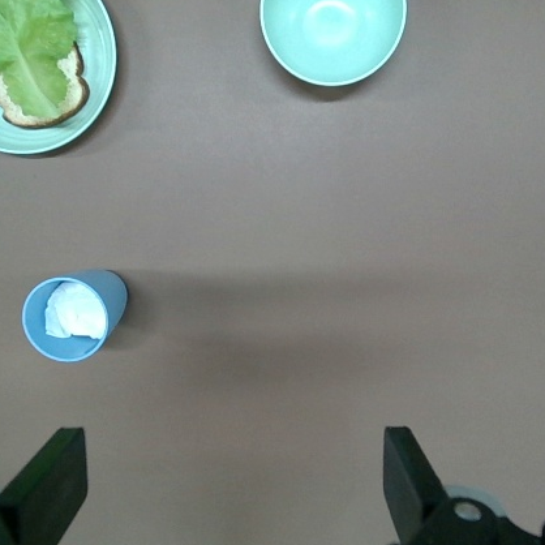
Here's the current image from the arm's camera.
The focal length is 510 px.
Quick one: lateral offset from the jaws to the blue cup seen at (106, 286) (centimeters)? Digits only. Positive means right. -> -15.0
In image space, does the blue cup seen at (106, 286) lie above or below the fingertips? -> above
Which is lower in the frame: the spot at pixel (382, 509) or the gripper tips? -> the spot at pixel (382, 509)
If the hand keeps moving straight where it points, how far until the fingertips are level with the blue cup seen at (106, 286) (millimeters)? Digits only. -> 334
